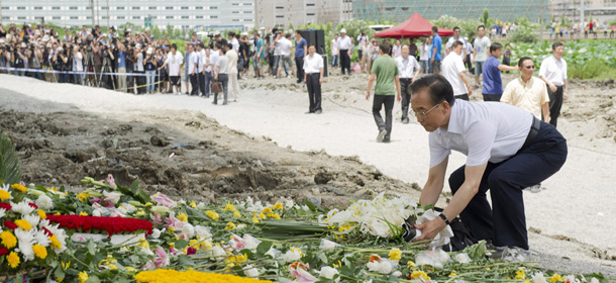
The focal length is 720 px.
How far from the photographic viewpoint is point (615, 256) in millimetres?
5918

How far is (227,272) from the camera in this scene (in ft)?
11.5

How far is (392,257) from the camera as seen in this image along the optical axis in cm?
379

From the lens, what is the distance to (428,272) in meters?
3.73

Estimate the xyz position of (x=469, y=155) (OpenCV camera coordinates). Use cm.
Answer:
(101, 9, 452)

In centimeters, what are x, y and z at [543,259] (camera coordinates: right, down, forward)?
(164, 82, 503)

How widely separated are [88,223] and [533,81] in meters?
7.01

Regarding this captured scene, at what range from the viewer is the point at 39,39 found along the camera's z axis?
26359 mm

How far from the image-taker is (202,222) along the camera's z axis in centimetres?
439

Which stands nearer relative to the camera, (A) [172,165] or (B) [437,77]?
(B) [437,77]

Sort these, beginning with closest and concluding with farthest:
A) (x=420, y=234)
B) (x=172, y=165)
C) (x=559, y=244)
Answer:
(x=420, y=234) < (x=559, y=244) < (x=172, y=165)

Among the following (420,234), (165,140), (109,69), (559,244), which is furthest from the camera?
(109,69)

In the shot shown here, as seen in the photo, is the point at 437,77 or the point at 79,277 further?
the point at 437,77

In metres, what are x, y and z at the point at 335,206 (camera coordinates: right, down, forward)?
(0.25, 0.59, 6.51)

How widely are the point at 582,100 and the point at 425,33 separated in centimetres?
1435

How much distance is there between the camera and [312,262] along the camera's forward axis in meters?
3.65

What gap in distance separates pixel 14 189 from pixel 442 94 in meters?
2.52

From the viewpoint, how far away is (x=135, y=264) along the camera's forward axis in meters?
3.56

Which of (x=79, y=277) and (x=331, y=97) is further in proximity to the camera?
(x=331, y=97)

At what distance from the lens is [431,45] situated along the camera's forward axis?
23688mm

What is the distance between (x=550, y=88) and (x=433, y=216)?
7.42m

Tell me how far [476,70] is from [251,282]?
19.2 metres

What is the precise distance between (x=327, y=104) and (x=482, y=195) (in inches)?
589
